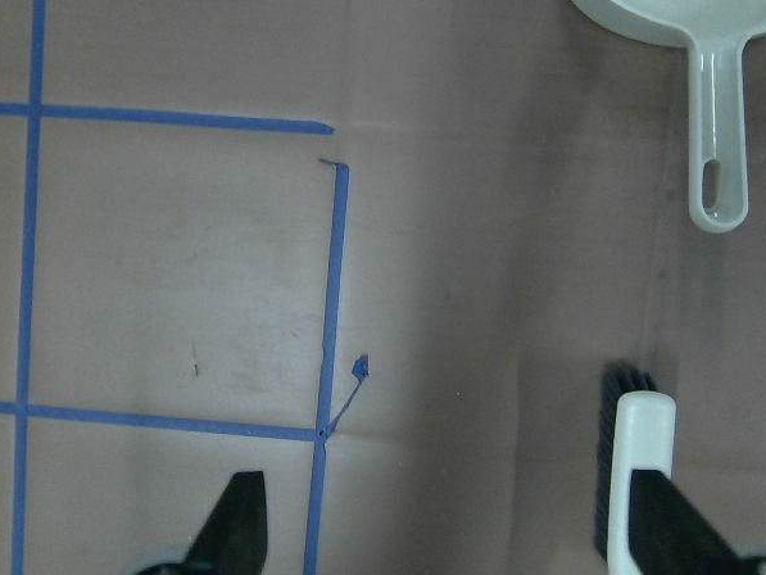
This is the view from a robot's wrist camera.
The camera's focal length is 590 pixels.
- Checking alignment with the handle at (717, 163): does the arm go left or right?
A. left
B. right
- B.
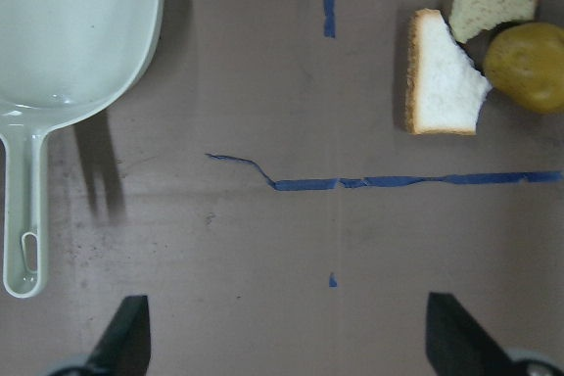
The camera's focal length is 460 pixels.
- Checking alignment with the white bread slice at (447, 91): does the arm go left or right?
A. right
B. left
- A.
